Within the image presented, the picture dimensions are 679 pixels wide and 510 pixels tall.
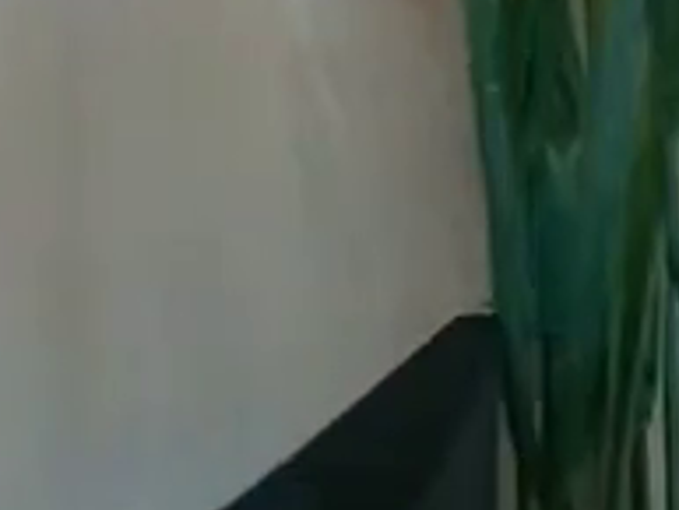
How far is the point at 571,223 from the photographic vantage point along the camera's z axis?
0.112 meters

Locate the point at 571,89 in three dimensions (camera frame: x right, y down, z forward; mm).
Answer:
(24, -17, 115)

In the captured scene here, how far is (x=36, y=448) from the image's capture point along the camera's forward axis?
12.3 centimetres

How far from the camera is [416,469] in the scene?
2.94 inches

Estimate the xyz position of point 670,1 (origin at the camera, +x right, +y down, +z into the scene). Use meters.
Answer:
(0.034, -0.026, 0.113)

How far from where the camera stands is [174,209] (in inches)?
5.15

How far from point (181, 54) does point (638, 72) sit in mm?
54

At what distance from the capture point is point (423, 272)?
0.421ft

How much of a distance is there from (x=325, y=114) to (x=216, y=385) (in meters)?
0.033

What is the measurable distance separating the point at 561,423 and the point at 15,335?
0.057 meters

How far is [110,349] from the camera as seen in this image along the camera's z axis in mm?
126

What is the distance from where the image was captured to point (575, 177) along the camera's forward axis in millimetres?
113

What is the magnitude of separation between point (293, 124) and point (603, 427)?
1.97 inches

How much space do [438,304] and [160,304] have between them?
0.029 metres

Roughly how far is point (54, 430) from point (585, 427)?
5.3cm

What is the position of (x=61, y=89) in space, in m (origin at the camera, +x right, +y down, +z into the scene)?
(-0.030, -0.019, 0.135)

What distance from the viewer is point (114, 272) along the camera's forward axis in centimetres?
12.9

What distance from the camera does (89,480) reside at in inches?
4.82
